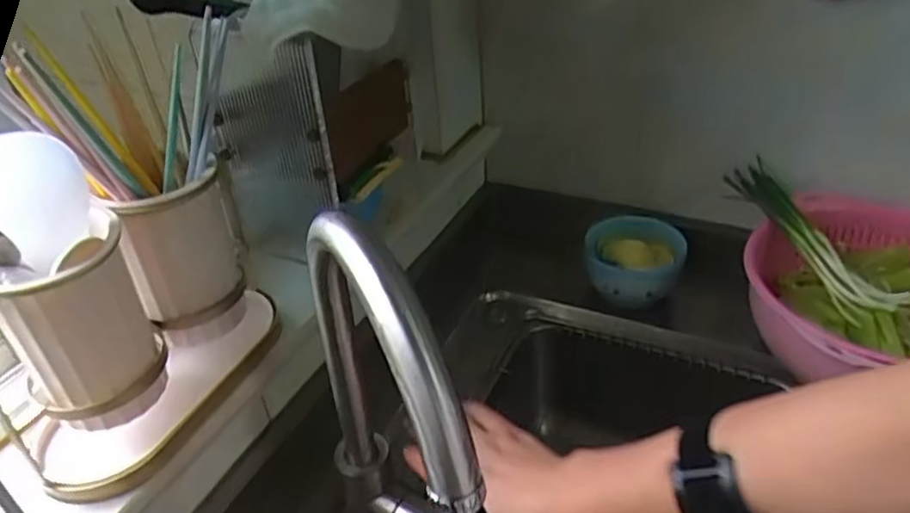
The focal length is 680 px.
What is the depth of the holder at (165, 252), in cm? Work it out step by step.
Opposite edges: (167, 193), (221, 335)
Actual size ≈ 11.4 cm
Size in the image = √((221 − 167)² + (335 − 193)²) = 152 px
Depth = focal length × actual size ÷ size in the image = 680 × 11.4 ÷ 152 = 51.0 cm
